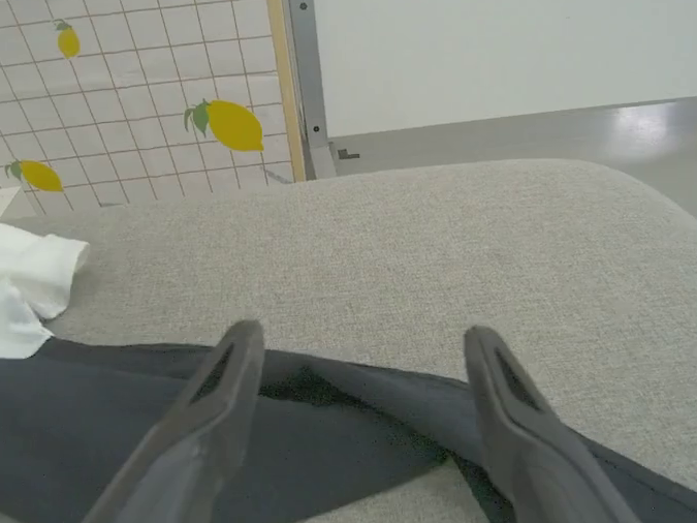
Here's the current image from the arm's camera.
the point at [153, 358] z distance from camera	9in.
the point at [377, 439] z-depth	8in.
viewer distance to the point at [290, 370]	9in.
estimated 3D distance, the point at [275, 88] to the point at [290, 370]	25in.
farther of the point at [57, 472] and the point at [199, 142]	The point at [199, 142].
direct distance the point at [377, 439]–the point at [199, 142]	28in.
